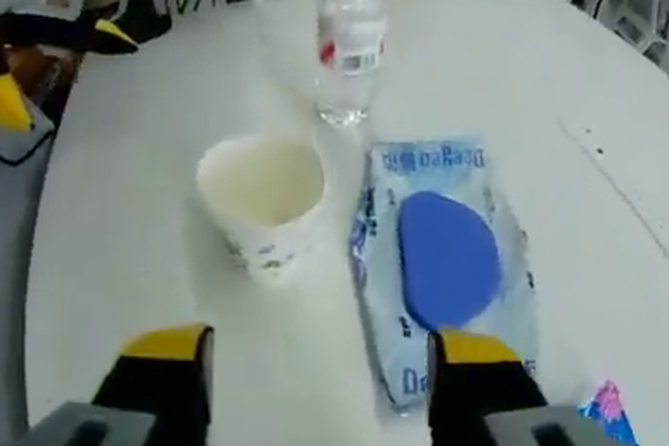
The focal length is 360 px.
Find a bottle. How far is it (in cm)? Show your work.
Location: (350, 33)
Endpoints: (318, 27), (386, 30)
Apparent size = √((386 - 318)² + (30 - 27)²) = 68 px
Physical size ≈ 5.6 cm
Distance = focal length · physical size / apparent size = 360 · 5.6 / 68 = 29.6 cm
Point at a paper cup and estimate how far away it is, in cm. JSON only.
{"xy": [262, 200], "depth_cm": 22.8}
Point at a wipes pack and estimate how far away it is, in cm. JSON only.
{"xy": [448, 264], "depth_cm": 23.3}
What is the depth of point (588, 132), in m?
0.360
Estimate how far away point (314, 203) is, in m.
0.185
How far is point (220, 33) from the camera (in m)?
0.496
